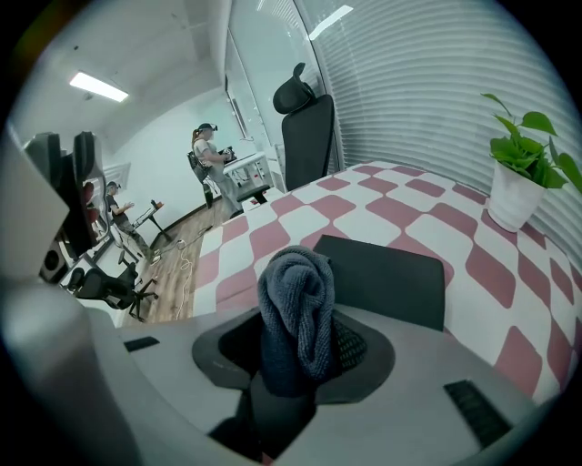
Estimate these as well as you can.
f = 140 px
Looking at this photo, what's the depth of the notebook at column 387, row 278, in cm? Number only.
11.4
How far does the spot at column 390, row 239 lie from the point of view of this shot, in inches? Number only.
6.3
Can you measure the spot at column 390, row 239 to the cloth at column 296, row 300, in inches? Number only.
6.2
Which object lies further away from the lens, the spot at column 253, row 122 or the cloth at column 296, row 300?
spot at column 253, row 122
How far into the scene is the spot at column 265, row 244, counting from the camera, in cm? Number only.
22.5
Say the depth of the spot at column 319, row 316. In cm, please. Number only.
7.6
